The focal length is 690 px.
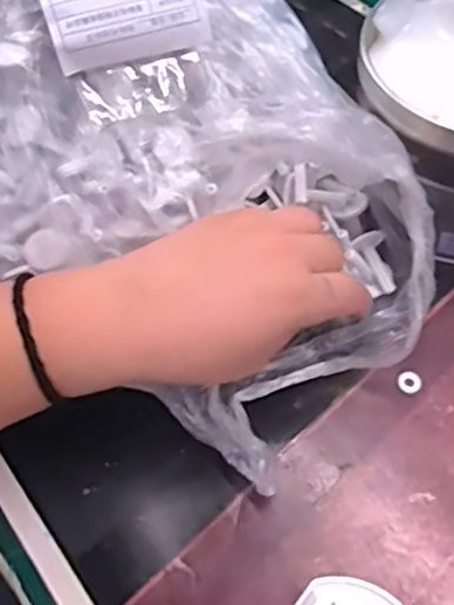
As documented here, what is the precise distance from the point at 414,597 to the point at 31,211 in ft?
0.777

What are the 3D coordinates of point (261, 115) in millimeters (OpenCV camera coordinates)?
(16, -89, 314)

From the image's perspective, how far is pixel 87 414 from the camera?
349mm

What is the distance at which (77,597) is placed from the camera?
31.6 cm

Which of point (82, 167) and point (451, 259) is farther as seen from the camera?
point (451, 259)

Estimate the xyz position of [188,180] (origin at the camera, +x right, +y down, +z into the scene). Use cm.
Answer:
(-1.8, -6.0, 33.4)

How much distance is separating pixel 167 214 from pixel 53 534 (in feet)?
0.489

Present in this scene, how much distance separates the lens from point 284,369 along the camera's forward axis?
34.1 centimetres

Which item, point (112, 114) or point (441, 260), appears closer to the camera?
point (112, 114)

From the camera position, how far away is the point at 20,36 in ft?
1.020

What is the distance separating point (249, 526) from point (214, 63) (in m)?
0.214

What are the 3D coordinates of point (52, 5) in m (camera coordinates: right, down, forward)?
(-0.080, -0.135, 0.301)

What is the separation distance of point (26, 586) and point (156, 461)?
0.071 m

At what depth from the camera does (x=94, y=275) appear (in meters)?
0.295

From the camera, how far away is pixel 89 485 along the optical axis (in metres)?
0.336

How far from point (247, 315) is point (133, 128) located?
107 mm

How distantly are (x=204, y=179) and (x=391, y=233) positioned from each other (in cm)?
10.7

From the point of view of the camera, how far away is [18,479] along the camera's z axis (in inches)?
13.20

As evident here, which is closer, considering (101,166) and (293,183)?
(101,166)

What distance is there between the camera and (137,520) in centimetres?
32.9

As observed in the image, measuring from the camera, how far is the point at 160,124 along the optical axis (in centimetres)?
32.9
